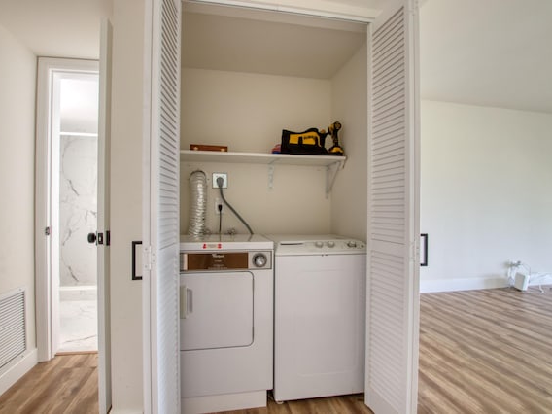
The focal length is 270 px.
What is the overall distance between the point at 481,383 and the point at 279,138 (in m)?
2.46

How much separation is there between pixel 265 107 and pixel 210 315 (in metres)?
1.81

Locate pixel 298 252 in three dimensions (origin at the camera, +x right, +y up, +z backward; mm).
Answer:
(145, -292, -1755)

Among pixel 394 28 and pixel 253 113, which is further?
pixel 253 113

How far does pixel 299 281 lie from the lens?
68.9 inches

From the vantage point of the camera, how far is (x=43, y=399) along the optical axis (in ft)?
5.72

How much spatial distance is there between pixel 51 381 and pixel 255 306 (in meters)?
1.66

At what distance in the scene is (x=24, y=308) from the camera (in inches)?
78.4

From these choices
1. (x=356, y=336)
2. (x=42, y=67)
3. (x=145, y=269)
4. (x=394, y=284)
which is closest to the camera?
(x=145, y=269)

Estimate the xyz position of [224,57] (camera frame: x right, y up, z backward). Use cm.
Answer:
(-43, 122, -220)

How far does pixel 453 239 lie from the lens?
163 inches

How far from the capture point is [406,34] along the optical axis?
1.40 meters

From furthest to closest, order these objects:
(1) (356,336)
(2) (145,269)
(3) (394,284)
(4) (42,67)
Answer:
(4) (42,67), (1) (356,336), (3) (394,284), (2) (145,269)

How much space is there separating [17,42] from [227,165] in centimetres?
178

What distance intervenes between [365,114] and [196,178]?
136 centimetres

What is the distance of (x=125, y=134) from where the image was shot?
152cm

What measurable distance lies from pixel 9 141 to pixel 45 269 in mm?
1015

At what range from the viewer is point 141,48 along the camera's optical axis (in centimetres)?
154

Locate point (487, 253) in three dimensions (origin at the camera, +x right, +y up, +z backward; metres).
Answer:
(3.28, -0.72, -4.33)

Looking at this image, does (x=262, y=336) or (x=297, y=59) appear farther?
(x=297, y=59)

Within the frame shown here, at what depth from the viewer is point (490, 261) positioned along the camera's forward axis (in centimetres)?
435

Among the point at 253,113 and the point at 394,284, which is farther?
the point at 253,113

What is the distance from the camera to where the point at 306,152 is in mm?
2149
